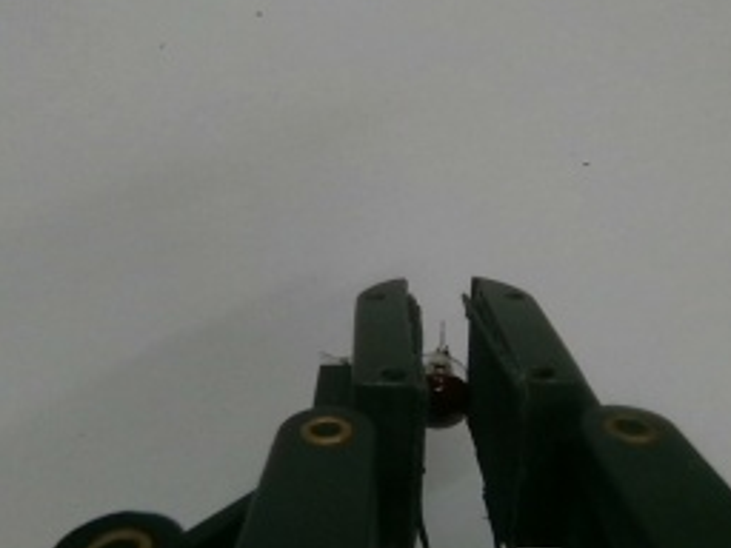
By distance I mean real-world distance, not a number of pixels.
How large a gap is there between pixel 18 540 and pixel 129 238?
7.1 centimetres

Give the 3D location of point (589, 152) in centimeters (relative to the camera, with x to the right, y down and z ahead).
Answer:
(6.7, -3.6, 18.4)

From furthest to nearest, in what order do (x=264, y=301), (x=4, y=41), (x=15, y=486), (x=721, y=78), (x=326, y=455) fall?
1. (x=721, y=78)
2. (x=4, y=41)
3. (x=264, y=301)
4. (x=15, y=486)
5. (x=326, y=455)

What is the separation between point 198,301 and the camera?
0.146m

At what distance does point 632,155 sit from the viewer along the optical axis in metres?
0.185

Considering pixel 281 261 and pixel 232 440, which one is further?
pixel 281 261

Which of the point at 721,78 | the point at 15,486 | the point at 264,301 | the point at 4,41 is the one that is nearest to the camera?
the point at 15,486

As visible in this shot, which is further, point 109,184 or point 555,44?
point 555,44

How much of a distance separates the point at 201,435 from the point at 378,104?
10.9 centimetres

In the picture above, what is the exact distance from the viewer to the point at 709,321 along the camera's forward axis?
15.7cm

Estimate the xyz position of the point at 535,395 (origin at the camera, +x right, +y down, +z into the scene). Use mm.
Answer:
(20, 14, 71)

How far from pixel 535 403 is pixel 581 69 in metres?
0.164

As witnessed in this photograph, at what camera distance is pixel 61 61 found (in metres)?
0.182

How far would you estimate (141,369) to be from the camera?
135 mm

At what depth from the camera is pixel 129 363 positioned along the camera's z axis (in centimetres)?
13.6

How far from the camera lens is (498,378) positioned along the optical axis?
0.080m

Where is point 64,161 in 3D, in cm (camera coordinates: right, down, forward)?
(-7.9, -2.9, 16.3)

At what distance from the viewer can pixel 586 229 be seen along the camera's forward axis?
16.9 cm

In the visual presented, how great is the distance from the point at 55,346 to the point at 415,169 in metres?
0.101

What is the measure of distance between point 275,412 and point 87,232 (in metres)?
0.066

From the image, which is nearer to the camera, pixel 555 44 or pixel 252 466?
pixel 252 466

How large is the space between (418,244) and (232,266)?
4.7 centimetres

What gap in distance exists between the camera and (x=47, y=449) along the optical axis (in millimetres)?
124
